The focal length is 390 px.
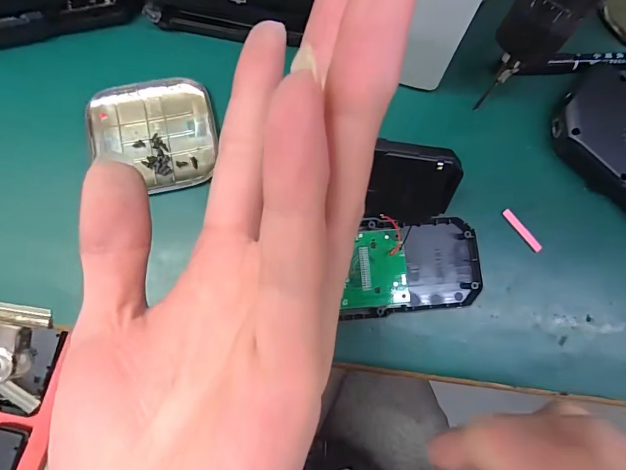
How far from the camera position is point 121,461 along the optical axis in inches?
4.45

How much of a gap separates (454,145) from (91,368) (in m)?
0.227

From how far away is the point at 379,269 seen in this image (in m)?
0.229

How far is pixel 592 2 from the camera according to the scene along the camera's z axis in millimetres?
179

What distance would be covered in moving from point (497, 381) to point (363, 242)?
0.115m

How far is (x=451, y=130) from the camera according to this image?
9.93 inches

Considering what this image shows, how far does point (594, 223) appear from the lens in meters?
0.236

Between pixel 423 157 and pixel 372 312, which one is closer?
pixel 423 157

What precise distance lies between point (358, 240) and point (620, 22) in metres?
0.228

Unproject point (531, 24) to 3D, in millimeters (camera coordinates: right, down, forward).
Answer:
(112, -107, 193)

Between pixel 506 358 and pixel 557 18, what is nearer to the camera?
pixel 557 18

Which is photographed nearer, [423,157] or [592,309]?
[423,157]

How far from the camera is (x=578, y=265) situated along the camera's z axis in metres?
0.235

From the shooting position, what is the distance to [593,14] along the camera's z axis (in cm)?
25.9

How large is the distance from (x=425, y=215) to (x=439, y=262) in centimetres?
3.5

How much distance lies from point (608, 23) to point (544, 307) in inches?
7.80

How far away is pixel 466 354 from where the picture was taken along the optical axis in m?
0.229

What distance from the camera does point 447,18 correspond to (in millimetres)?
185

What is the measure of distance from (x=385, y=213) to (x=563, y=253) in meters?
0.119

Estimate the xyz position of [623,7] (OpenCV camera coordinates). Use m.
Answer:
(0.202, -0.148, 0.242)

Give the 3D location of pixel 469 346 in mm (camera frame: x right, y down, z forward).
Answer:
(94, 66, 229)
